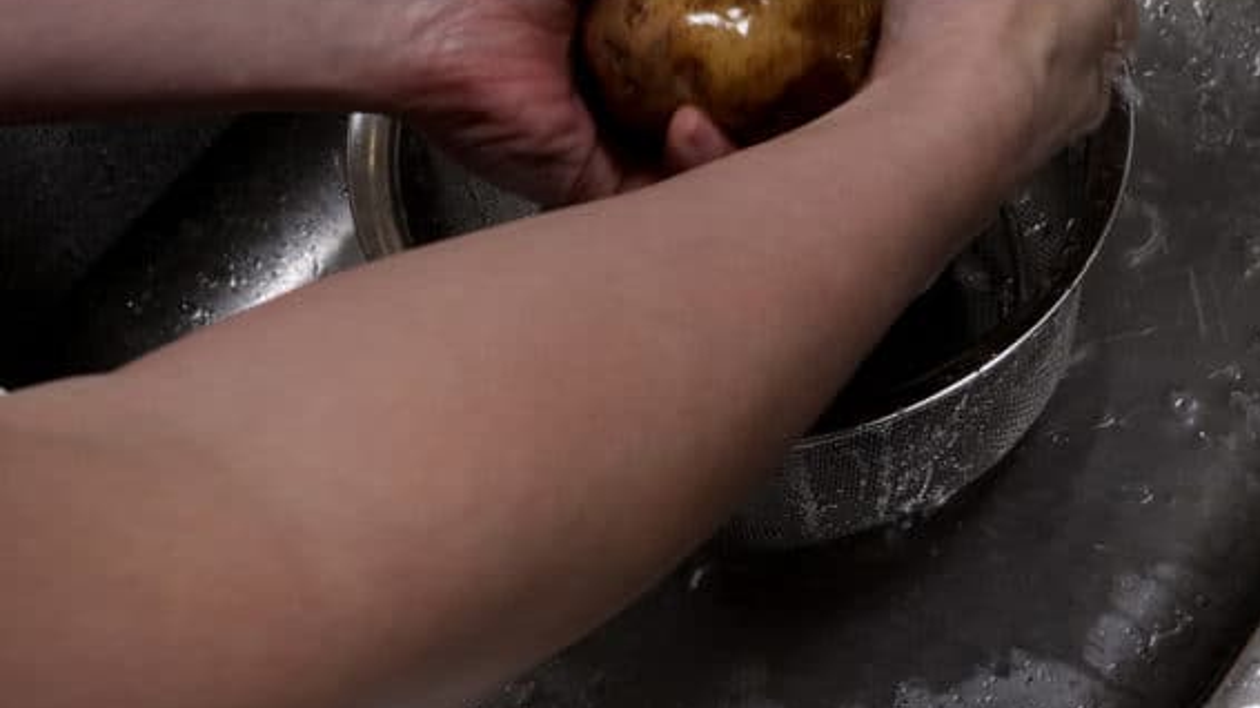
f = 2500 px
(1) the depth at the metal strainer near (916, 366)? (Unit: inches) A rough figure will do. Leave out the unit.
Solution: 25
